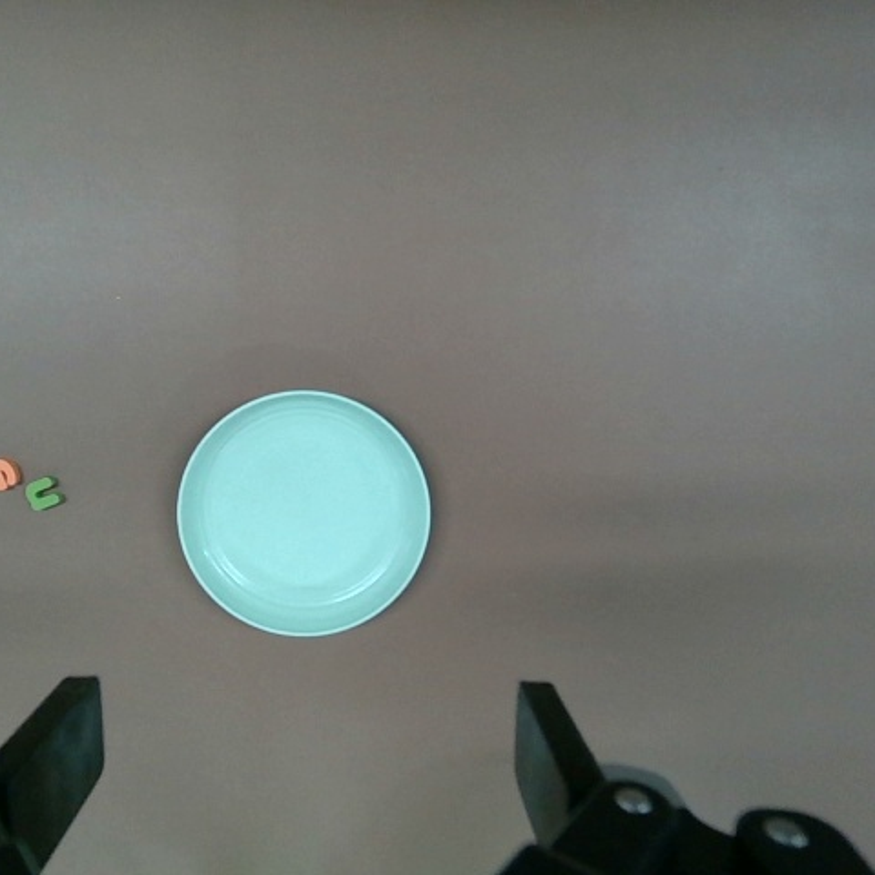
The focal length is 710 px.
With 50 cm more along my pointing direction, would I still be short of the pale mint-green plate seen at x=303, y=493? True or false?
false
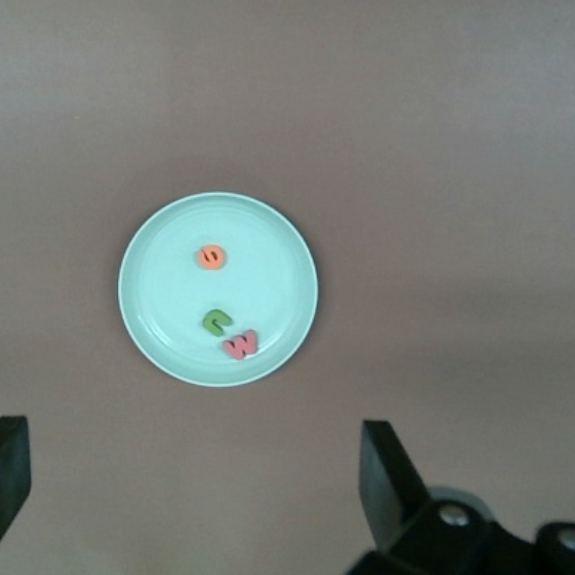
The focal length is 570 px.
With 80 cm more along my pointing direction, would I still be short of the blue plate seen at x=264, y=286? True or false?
false
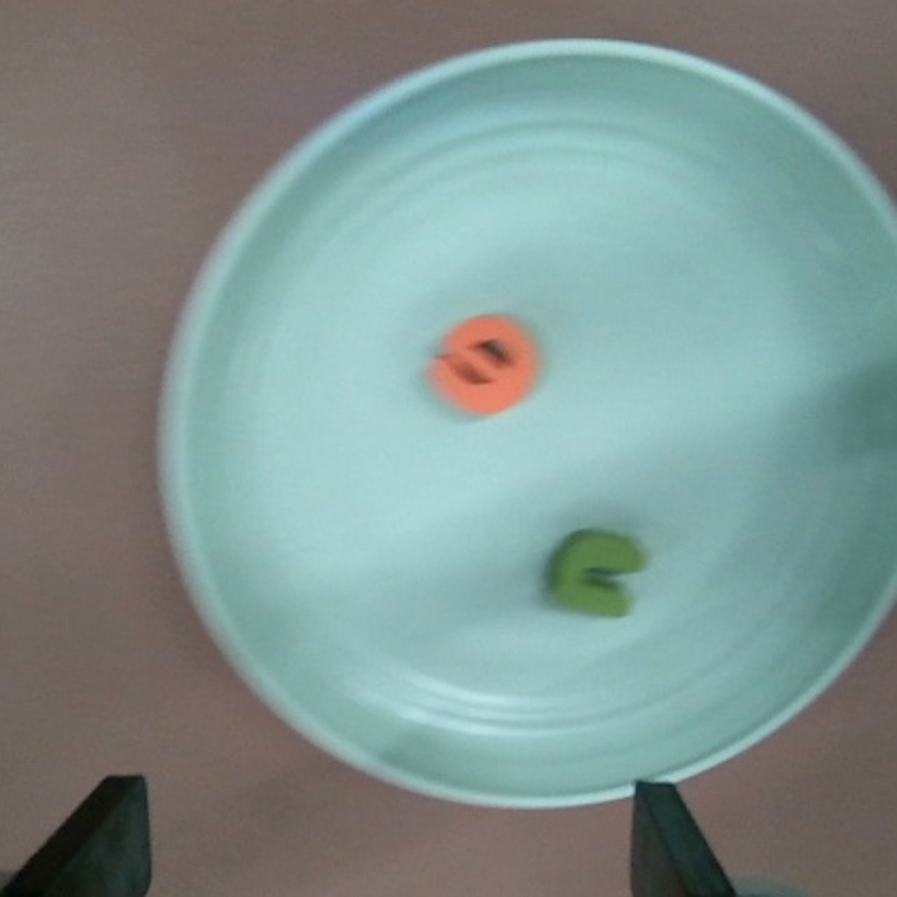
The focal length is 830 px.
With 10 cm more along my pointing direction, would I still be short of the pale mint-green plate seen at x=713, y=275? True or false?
false
